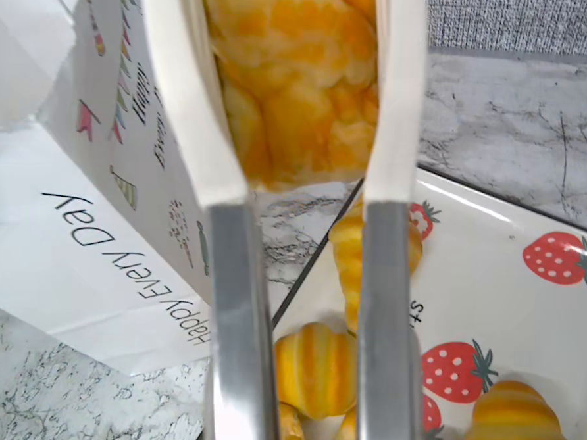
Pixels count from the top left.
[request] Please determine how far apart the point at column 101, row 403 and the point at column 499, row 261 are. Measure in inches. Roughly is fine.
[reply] 15 inches.
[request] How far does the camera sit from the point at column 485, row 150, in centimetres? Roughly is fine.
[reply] 46 centimetres.
